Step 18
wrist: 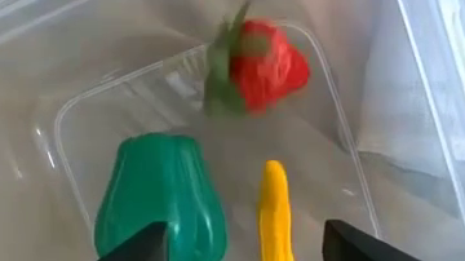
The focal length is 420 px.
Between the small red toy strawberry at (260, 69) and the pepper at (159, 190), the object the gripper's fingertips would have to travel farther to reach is the small red toy strawberry.
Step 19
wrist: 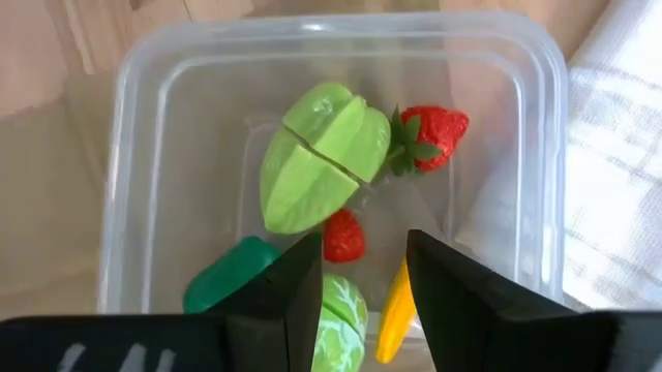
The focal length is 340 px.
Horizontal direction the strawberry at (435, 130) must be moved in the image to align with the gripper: left.
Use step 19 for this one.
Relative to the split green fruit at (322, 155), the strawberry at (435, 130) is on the right in the image.
